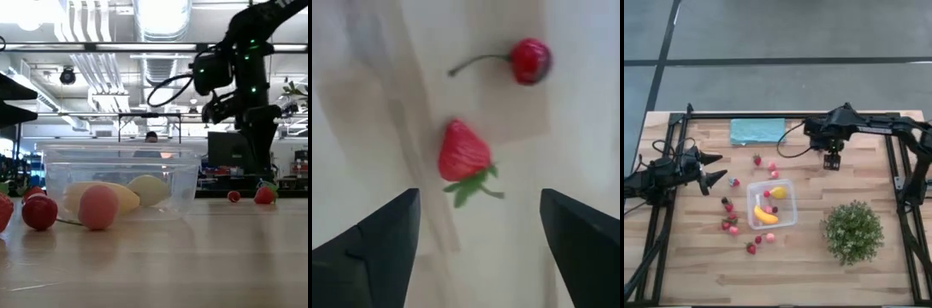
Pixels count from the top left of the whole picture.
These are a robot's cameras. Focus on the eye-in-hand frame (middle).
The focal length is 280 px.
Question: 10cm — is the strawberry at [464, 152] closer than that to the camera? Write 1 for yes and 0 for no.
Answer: 0

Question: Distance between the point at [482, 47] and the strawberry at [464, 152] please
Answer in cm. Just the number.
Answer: 6

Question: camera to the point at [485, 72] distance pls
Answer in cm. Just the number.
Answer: 16

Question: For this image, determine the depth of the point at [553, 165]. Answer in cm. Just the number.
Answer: 20

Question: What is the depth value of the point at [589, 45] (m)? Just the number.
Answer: 0.16

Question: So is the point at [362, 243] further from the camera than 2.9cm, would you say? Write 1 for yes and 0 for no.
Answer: 1

